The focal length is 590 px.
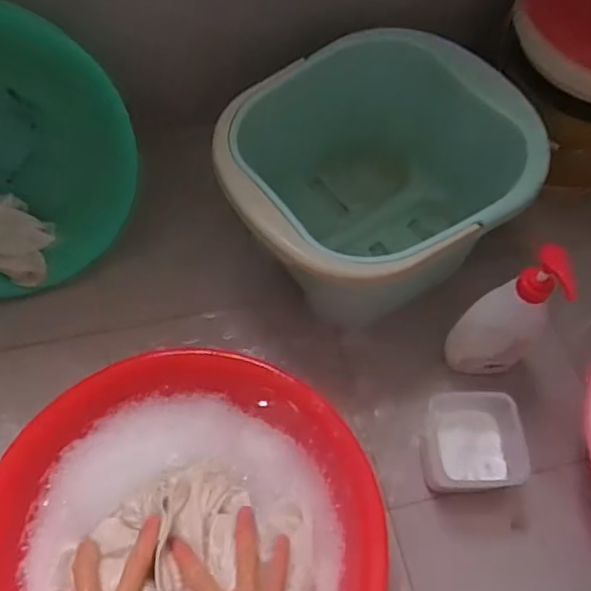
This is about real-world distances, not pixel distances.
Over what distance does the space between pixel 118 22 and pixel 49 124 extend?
0.158m

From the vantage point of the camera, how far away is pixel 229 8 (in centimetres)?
79.6

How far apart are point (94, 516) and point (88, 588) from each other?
0.099 metres

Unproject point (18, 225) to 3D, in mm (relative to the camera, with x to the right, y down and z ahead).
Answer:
(-369, -93, 791)

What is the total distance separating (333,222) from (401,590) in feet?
1.587

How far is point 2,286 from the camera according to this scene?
777 millimetres

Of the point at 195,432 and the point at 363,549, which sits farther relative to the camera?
the point at 195,432

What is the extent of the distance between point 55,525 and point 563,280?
550 mm

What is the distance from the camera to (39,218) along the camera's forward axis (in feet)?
2.716

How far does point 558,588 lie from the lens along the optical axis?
0.660 meters

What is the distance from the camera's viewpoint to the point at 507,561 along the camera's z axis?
66.9 cm

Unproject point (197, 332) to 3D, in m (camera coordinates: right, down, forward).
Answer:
(-0.134, 0.051, 0.813)

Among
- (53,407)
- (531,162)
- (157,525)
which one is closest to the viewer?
(157,525)

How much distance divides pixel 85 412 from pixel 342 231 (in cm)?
43.0

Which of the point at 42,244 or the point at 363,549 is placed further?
the point at 42,244

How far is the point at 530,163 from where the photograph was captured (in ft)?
2.199

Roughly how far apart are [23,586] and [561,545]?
0.573m

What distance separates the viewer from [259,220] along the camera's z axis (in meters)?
0.632

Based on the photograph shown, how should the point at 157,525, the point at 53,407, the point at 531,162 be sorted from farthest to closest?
the point at 531,162 > the point at 53,407 > the point at 157,525

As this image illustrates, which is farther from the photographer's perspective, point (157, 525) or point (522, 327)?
point (522, 327)

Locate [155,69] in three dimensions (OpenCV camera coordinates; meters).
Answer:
(-0.191, -0.308, 0.809)

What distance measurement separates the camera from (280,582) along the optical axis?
0.556 m

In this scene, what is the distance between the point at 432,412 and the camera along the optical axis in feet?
2.186
